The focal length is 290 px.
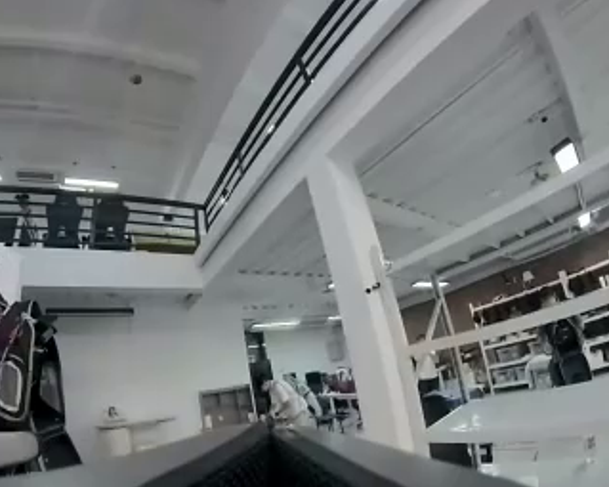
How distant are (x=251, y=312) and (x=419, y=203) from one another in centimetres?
385.2

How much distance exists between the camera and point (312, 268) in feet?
14.302

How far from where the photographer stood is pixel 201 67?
440.1 centimetres

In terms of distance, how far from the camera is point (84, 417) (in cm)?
290.4

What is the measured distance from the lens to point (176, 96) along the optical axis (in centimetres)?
484.7

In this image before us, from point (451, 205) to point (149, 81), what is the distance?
16.658ft

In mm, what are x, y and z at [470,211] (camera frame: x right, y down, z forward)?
(2082, -443, 3463)

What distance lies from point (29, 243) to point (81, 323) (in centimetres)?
143.3

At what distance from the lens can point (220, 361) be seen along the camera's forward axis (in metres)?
4.457

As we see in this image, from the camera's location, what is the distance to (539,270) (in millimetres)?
4526

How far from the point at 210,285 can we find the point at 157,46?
391.9cm

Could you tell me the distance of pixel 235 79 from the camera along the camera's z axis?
372.7 cm

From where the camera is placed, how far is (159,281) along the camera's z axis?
10.381 ft

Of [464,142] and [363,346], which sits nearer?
[363,346]

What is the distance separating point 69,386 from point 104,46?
5229mm

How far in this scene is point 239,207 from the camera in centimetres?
256.9

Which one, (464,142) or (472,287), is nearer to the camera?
(464,142)

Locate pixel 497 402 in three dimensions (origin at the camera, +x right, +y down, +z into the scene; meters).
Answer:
(1.101, 0.835, 1.325)

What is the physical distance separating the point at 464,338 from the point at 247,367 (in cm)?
432.0

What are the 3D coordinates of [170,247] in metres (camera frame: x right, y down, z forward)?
(-1.824, 0.021, 3.706)

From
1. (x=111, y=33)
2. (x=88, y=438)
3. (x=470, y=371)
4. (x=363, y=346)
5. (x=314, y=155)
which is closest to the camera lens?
(x=363, y=346)

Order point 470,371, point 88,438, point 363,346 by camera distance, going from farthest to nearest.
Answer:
point 470,371
point 88,438
point 363,346

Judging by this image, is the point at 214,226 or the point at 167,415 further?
the point at 167,415
